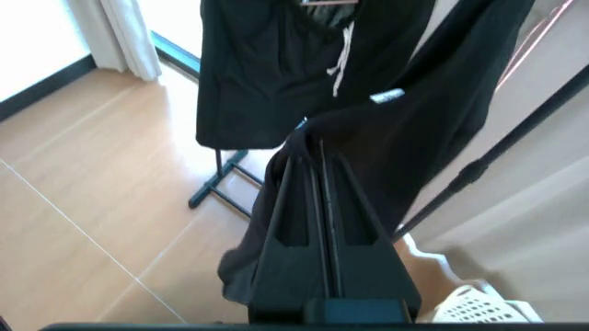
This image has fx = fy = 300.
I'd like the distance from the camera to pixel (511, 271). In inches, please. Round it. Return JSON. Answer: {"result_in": 43}
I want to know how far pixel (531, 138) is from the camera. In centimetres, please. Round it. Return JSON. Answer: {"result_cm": 76}
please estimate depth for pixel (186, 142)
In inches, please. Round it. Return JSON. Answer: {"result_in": 60}
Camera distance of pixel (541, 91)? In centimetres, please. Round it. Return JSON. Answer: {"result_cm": 67}
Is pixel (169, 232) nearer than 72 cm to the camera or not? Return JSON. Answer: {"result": false}
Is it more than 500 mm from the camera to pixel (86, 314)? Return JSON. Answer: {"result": true}
